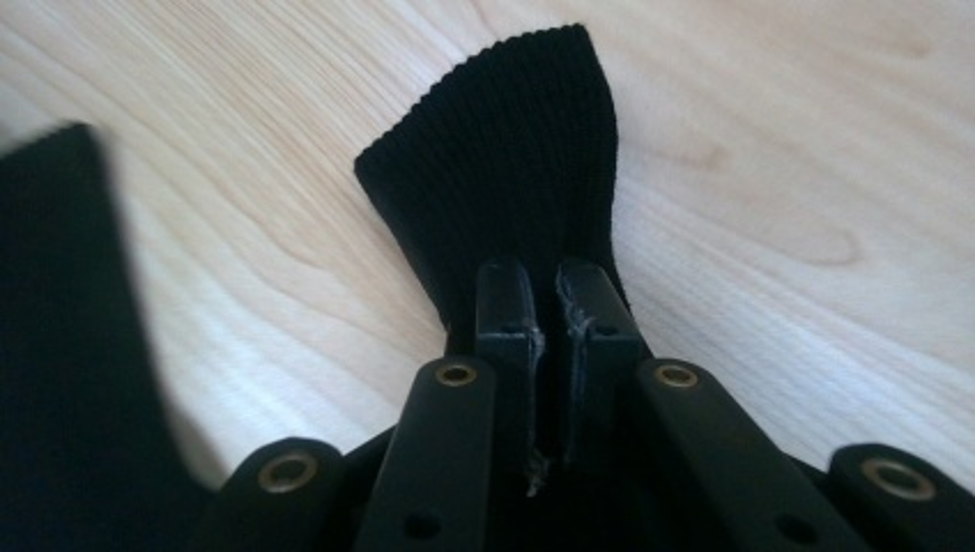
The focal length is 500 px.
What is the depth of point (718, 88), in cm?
14.3
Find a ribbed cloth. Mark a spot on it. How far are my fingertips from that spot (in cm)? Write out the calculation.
Where the fingertips would meet: pixel (525, 314), depth: about 11.2 cm
Ribbed cloth: pixel (486, 175), depth: about 11.3 cm
Forward = object depth - fingertip depth = 11.3 - 11.2 = 0.1 cm
Right of the fingertips: about -0.9 cm
Down from the fingertips: about -3.1 cm
Straight-line distance = sqrt(forward^2 + right^2 + down^2) = sqrt(0.1^2 + (-0.9)^2 + (-3.1)^2) = 3.2 cm
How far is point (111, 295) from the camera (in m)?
0.14
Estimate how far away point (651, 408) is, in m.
0.07
